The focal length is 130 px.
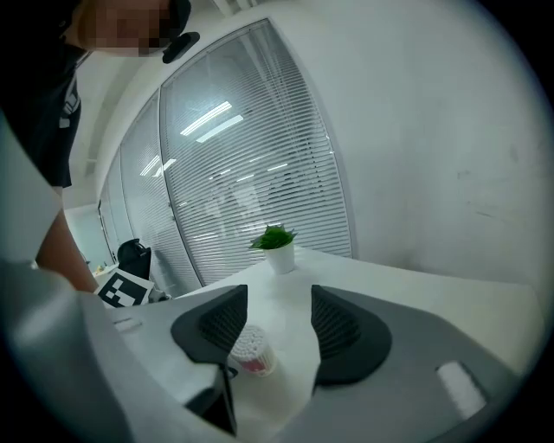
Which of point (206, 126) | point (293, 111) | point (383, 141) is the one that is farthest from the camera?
point (206, 126)

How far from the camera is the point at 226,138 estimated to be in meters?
0.64

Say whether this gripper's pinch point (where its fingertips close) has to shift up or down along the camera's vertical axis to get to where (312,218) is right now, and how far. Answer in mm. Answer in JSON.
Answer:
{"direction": "up", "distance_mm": 61}

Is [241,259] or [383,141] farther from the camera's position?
[241,259]

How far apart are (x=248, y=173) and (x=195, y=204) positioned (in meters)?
0.43

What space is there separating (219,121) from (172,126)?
48.4cm

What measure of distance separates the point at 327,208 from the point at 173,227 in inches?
41.44

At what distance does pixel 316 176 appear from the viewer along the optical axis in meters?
0.58

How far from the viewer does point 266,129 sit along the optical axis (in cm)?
58.0

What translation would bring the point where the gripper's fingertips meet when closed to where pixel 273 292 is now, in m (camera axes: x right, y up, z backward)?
(-0.002, -0.151, -0.236)

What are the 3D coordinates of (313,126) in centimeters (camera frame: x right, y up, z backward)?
(17.1, 43.8, -52.6)

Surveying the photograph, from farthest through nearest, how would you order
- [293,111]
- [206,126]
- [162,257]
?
[162,257] → [206,126] → [293,111]

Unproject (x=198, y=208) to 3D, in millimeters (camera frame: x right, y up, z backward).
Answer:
(-507, 72, -770)

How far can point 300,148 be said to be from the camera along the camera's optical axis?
1.853 feet

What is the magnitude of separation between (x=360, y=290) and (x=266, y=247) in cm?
27.8

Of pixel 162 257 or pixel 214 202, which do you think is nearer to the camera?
pixel 214 202

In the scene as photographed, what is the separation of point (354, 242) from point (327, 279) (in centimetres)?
34.4

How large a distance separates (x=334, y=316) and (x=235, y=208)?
2.307 ft

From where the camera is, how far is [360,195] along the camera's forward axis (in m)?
0.52

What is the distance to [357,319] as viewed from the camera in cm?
5.0

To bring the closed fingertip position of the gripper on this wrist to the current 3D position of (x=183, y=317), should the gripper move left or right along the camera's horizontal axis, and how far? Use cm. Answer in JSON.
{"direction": "left", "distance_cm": 3.5}

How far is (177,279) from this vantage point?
95.2 centimetres

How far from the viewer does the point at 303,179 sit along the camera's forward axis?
1.949 ft

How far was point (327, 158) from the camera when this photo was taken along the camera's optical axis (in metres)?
0.55

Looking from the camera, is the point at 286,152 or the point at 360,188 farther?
the point at 286,152

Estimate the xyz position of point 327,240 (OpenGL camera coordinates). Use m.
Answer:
(0.250, -0.100, -0.622)

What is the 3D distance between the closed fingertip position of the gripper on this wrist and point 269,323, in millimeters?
219
